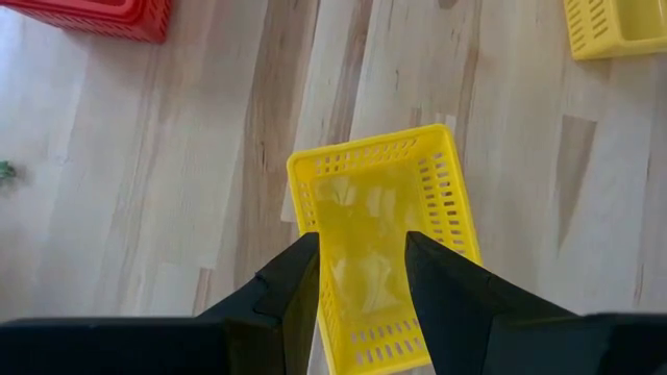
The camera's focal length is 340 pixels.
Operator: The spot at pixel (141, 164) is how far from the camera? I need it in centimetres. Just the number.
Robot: 27.4
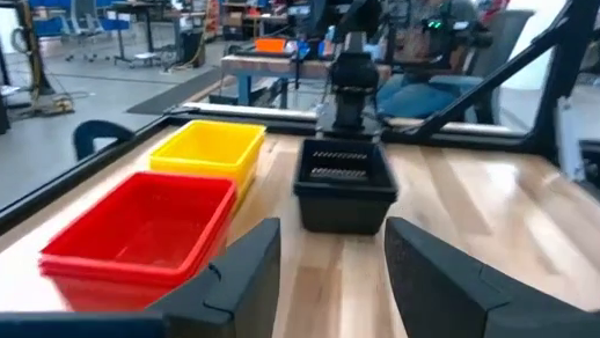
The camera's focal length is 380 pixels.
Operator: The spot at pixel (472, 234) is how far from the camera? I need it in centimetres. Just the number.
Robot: 44.3
